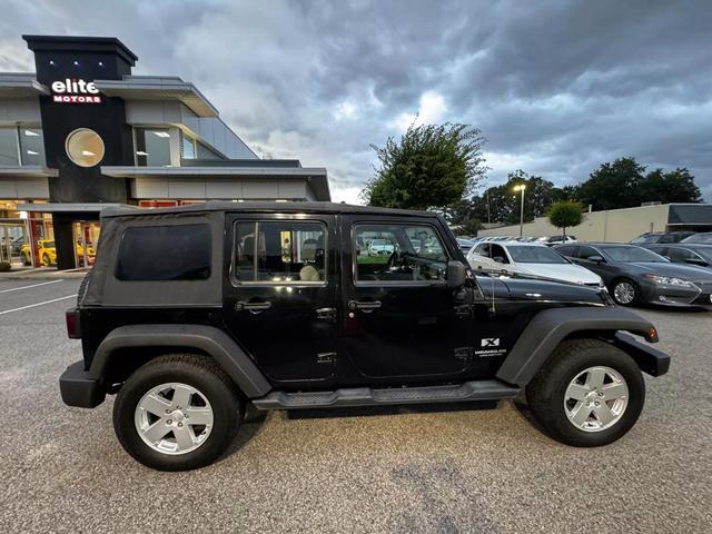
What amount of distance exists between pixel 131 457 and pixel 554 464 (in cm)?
317

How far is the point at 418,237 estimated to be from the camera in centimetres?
287

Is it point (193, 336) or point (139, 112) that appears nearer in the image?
point (193, 336)

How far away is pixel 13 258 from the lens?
1628cm

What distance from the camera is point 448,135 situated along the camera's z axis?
40.4 feet

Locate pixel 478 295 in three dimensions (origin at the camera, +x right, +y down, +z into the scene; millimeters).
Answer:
(996, 230, 2742)

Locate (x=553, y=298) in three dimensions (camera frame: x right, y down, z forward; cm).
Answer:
(166, 27, 284)

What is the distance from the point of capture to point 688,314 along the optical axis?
6.83m

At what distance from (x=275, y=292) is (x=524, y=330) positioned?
2.04 m

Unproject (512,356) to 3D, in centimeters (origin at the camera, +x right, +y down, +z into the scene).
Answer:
(126, 72, 272)

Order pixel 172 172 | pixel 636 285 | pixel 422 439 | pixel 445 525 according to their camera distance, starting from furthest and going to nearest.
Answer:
pixel 172 172 > pixel 636 285 > pixel 422 439 > pixel 445 525

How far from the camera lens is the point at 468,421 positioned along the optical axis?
3043 millimetres

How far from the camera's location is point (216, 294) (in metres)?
2.48

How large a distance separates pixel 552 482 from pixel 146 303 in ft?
10.2

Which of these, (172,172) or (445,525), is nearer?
(445,525)

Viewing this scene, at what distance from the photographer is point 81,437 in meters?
2.81

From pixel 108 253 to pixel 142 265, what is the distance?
271 millimetres

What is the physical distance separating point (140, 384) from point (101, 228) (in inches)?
47.2

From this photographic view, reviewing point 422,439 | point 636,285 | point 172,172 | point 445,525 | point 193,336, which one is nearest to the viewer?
point 445,525

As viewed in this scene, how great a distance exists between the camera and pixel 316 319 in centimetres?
257

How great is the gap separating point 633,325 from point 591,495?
1.33 metres

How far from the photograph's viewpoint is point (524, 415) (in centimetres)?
312

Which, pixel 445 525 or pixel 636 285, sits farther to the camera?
pixel 636 285
